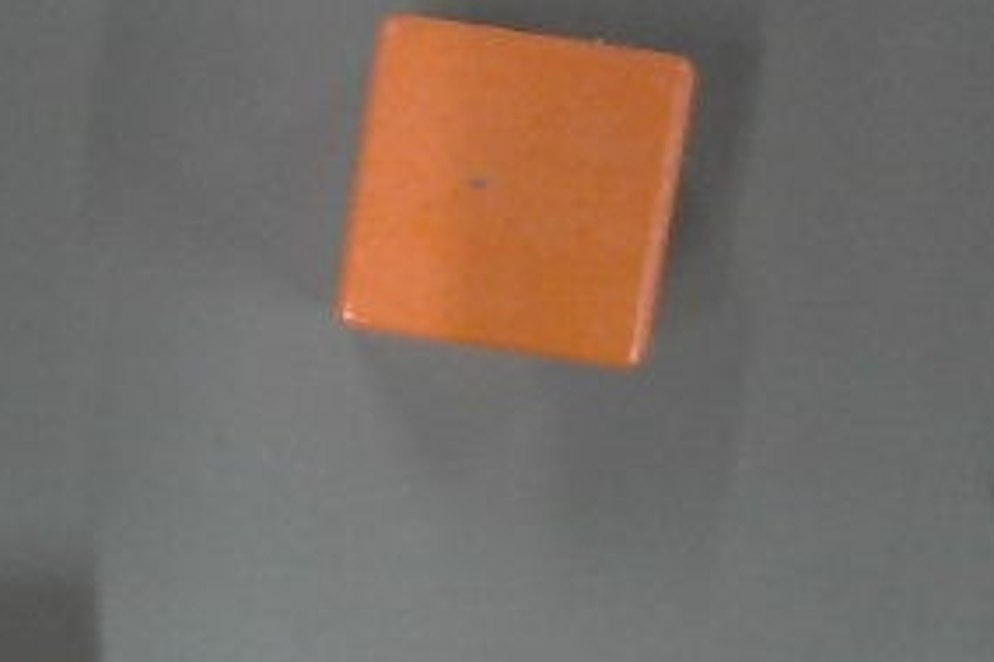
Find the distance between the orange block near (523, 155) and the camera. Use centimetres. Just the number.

24.9

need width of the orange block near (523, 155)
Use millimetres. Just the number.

48

